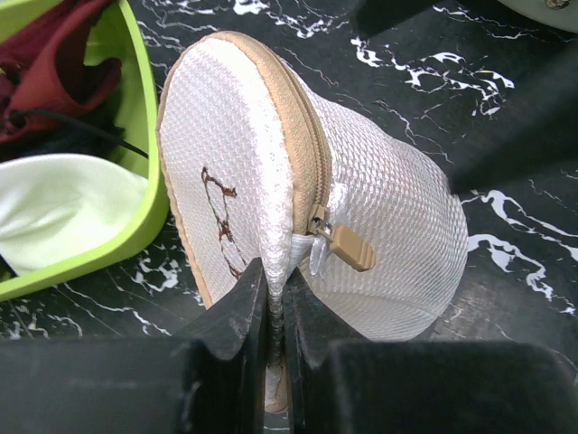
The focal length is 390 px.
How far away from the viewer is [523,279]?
1.018ft

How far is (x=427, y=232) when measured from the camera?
0.603 feet

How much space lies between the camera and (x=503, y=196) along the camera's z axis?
0.332 m

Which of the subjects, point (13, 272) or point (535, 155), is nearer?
point (535, 155)

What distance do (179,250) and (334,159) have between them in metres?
0.250

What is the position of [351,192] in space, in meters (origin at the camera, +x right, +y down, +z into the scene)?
(0.022, -0.009, 0.137)

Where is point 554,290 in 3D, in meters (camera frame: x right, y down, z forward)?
(0.208, 0.058, 0.305)

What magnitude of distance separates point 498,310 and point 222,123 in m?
0.273

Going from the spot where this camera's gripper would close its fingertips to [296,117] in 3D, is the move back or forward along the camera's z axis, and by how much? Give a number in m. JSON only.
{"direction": "back", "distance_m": 0.029}

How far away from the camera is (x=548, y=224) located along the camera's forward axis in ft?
1.054

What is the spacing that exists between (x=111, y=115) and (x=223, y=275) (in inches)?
11.79

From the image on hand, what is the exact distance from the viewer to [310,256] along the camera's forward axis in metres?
0.122

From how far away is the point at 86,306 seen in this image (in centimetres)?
34.4

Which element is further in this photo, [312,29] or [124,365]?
[312,29]

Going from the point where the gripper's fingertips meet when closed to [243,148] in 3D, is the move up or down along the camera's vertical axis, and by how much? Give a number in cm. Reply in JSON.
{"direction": "up", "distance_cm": 4.2}

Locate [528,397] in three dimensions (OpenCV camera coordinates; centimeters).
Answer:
(1.9, 1.4, 3.0)

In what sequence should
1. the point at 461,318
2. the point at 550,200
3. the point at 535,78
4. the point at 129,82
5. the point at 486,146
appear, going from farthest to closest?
the point at 129,82
the point at 535,78
the point at 550,200
the point at 461,318
the point at 486,146

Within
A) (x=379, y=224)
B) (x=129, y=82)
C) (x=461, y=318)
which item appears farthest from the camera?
(x=129, y=82)

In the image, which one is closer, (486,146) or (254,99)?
(486,146)

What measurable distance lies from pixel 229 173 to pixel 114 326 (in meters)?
0.262

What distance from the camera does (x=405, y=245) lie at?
174 millimetres

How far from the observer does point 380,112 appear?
0.370m

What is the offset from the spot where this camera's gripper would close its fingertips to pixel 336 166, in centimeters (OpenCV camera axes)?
(2.1, -3.7, -1.6)

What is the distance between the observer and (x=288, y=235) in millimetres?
115

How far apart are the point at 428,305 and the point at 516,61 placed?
27.7cm

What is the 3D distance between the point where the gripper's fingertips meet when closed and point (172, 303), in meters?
0.217

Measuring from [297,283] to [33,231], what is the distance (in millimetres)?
289
